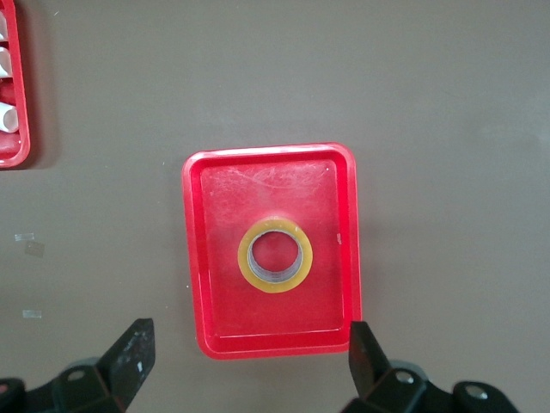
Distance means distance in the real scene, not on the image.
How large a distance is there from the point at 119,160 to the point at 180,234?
0.504 feet

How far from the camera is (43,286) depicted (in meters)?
0.554

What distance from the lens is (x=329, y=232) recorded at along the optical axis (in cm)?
54.6

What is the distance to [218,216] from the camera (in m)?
0.543

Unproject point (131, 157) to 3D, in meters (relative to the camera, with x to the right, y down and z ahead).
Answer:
(-0.235, -0.081, 0.535)

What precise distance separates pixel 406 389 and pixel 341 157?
43.9 cm

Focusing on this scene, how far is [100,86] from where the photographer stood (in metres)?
0.525

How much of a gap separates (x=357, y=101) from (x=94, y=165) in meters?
0.436

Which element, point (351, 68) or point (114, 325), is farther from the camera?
point (114, 325)

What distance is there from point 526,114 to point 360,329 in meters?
0.573

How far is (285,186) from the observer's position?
53.8 cm

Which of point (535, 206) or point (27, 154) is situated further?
point (535, 206)

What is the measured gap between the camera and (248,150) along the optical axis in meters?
0.518

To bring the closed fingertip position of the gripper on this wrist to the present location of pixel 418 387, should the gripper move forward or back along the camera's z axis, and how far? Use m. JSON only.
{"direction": "back", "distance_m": 0.064}

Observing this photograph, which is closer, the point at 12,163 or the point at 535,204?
the point at 12,163

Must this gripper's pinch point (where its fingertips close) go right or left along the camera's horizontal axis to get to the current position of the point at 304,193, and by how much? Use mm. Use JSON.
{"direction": "right", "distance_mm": 55}

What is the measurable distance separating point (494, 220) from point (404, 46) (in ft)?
1.044

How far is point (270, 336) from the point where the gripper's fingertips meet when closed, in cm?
42.5

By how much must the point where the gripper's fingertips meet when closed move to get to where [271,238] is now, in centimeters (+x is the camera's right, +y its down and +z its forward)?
(0.1, -0.9, 38.4)

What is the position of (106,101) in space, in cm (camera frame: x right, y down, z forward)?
(-27.2, -16.9, 52.7)

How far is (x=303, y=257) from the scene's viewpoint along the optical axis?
49.8cm

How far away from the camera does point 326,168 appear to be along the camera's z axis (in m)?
0.536

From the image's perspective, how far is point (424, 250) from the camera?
0.550 m

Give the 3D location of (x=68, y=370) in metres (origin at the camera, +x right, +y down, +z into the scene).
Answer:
(-0.068, 0.053, 0.107)

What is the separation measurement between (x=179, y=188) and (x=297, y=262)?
22.6 cm
